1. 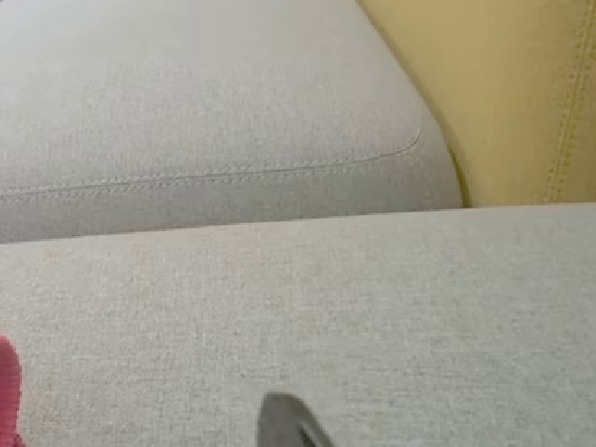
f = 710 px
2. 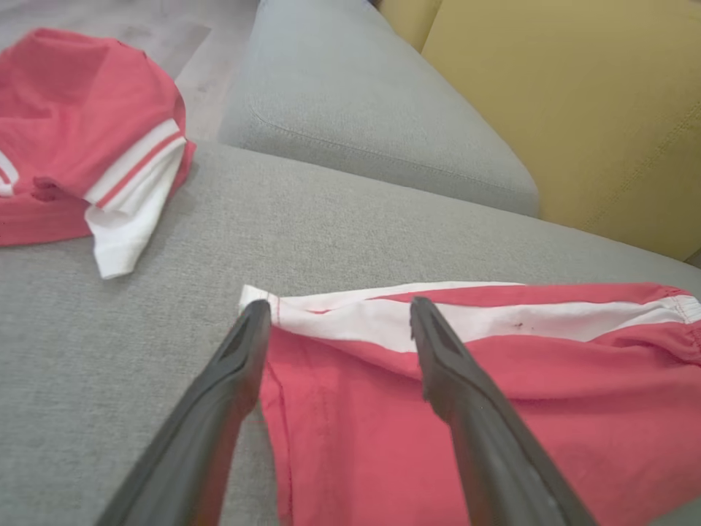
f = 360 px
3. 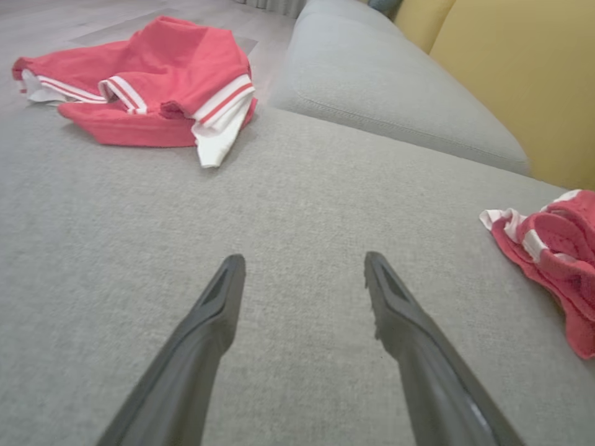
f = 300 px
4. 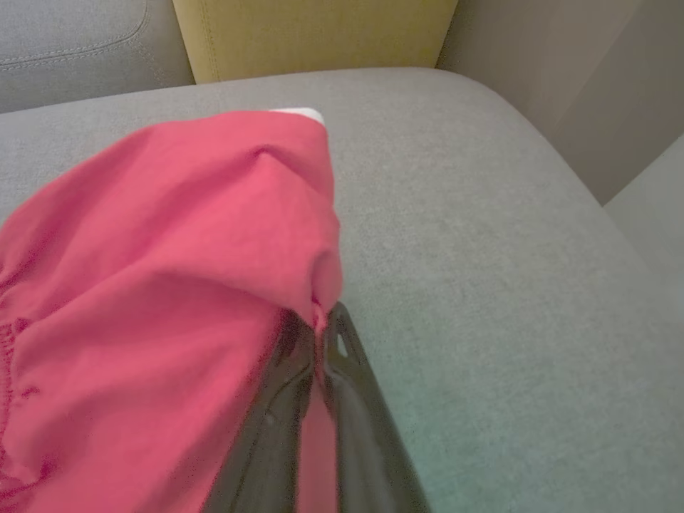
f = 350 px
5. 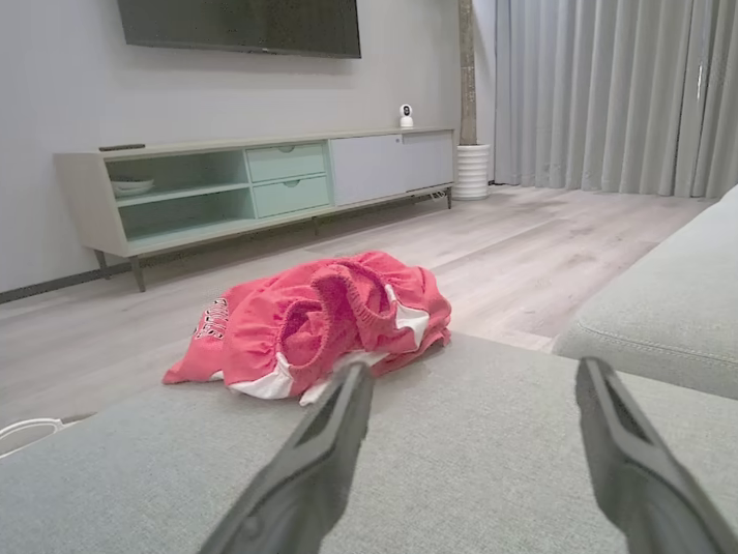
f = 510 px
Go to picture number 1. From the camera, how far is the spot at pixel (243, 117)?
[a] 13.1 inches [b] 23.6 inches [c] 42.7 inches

[b] 23.6 inches

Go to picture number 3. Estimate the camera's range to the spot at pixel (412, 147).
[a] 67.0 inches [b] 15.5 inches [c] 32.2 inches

[b] 15.5 inches

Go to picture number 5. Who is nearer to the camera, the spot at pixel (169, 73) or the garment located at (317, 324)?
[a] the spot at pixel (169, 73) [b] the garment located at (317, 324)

[b] the garment located at (317, 324)

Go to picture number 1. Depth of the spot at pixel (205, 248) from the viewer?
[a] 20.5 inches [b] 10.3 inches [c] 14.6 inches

[c] 14.6 inches

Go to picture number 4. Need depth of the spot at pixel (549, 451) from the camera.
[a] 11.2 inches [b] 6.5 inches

[b] 6.5 inches

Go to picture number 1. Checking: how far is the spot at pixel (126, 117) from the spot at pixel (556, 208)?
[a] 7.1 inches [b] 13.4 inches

[b] 13.4 inches

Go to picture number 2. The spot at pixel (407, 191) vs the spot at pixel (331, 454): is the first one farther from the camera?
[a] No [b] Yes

[b] Yes

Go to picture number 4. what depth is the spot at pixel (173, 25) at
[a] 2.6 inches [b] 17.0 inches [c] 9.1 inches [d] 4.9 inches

[b] 17.0 inches

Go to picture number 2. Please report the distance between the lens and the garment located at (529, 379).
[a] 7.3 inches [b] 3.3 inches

[a] 7.3 inches

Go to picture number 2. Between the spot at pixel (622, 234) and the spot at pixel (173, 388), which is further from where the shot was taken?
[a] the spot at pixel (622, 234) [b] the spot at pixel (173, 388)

[a] the spot at pixel (622, 234)

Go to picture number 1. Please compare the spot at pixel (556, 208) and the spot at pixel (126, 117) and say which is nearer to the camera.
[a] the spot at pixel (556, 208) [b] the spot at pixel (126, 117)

[a] the spot at pixel (556, 208)

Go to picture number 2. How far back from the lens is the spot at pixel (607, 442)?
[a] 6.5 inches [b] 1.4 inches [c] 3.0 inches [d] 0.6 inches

[a] 6.5 inches

